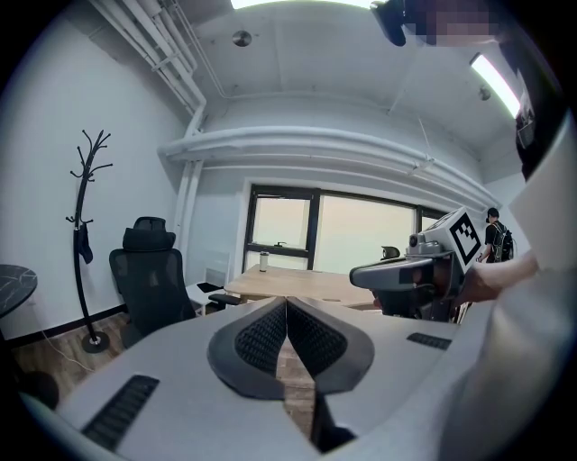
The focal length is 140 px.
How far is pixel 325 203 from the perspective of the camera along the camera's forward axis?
1844 millimetres

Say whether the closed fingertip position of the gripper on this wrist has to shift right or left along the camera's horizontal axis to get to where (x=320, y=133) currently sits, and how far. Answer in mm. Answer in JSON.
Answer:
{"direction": "right", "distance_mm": 297}

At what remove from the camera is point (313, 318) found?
0.240 feet

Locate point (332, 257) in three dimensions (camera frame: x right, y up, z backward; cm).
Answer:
(63.5, -37.4, -179.2)

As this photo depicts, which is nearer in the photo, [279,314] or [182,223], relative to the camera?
[279,314]

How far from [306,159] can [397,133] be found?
1.354m

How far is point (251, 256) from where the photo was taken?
1.881 m

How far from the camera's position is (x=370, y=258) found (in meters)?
1.736

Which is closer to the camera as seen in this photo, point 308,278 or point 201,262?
point 308,278

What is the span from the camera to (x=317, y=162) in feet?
4.850

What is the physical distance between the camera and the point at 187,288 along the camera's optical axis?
1207mm

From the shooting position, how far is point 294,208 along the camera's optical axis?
1.894 m

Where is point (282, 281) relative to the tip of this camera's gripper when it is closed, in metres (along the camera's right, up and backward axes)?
(-0.036, -0.359, -0.955)

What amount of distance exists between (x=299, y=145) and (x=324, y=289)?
4.369 feet

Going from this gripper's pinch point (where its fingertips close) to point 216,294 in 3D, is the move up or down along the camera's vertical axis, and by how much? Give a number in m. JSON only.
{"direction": "down", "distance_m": 0.375}

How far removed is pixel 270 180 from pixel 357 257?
5.156ft

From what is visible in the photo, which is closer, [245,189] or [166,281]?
[166,281]

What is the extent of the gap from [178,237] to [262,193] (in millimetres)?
1274

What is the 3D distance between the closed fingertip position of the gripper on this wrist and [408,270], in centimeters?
13.1

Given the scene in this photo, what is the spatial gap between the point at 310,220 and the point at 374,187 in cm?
91.6

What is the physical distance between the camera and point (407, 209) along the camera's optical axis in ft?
5.583

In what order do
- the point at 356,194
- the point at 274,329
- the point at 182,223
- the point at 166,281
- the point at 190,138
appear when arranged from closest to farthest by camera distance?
1. the point at 274,329
2. the point at 166,281
3. the point at 190,138
4. the point at 182,223
5. the point at 356,194

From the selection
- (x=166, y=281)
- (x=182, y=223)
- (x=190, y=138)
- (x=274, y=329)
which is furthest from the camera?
(x=182, y=223)

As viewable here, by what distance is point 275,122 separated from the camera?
1.469 metres

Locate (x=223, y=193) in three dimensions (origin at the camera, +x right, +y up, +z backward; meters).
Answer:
(-0.816, 0.492, -1.633)

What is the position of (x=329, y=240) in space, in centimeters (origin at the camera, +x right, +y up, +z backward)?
(59.7, -13.7, -181.0)

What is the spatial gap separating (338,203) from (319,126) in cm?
104.2
